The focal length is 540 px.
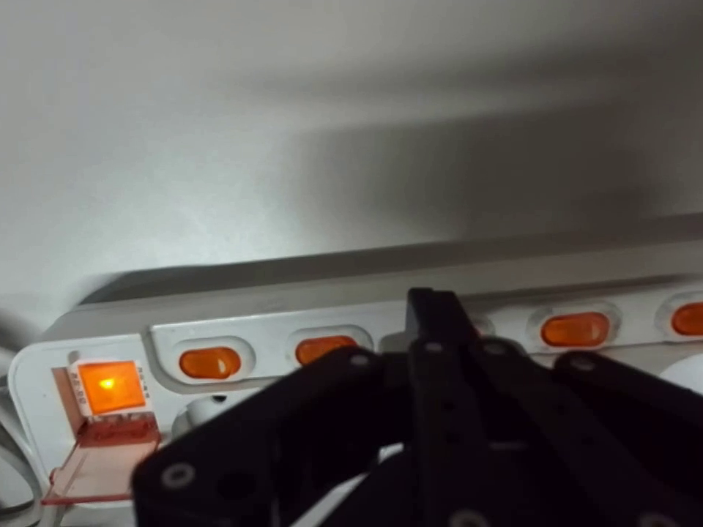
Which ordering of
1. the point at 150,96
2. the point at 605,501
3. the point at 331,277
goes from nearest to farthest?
the point at 605,501
the point at 150,96
the point at 331,277

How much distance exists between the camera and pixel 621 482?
0.08 metres

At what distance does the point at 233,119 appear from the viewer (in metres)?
0.20

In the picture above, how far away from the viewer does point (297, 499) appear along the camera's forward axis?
0.337 ft

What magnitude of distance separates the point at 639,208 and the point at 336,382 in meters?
0.15

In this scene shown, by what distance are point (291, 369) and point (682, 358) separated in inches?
5.26

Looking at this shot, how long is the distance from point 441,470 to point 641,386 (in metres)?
0.06

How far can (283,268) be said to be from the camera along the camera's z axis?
217mm

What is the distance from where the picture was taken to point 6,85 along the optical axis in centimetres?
19.5

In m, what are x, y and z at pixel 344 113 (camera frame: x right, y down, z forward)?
(-0.003, -0.055, 0.196)

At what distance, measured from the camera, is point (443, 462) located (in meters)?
0.08

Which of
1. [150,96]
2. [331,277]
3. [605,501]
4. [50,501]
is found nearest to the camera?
[605,501]

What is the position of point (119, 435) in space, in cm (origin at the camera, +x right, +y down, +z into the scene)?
(-8.7, 6.5, 19.9)

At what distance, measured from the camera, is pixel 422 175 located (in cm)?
20.3

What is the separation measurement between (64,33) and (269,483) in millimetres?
179

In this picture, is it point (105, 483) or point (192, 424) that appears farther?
point (192, 424)

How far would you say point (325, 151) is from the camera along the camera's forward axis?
201 millimetres

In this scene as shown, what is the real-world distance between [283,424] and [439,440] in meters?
0.03

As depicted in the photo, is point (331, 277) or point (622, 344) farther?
point (331, 277)

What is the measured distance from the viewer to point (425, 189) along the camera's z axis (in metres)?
0.20

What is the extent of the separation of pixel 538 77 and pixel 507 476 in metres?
0.15

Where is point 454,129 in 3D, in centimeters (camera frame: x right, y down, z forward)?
(3.7, -4.9, 19.8)

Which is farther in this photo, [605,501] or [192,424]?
[192,424]
